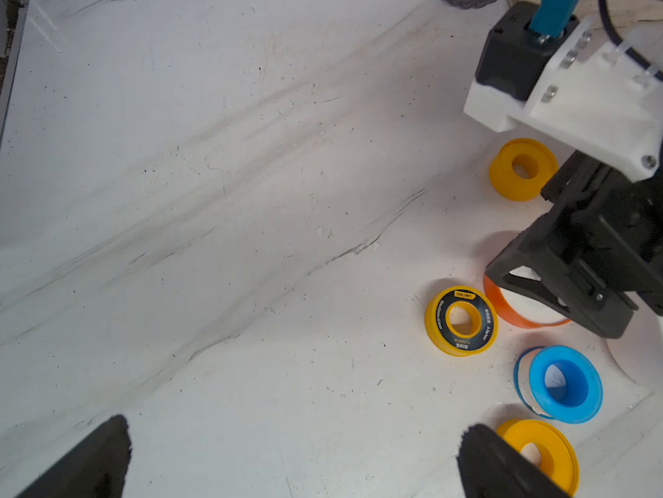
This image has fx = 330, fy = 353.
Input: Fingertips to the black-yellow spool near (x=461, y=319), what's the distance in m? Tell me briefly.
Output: The gap is 0.240 meters.
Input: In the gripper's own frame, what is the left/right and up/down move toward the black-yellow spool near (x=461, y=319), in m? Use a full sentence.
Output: The gripper should go 0.138 meters to the right and 0.091 meters down.
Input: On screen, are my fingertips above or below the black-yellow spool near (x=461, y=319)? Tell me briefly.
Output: In the shot, the fingertips are below the black-yellow spool near (x=461, y=319).
